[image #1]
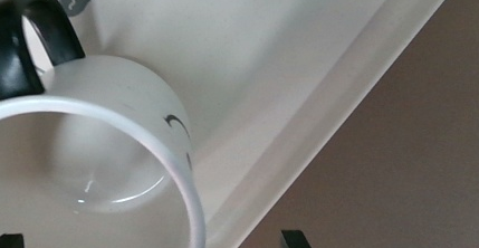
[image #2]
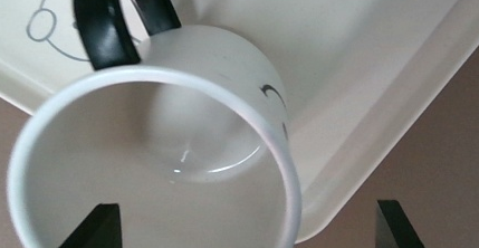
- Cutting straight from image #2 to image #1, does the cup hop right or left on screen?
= left
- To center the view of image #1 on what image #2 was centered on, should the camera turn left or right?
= left
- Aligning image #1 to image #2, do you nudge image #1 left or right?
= right
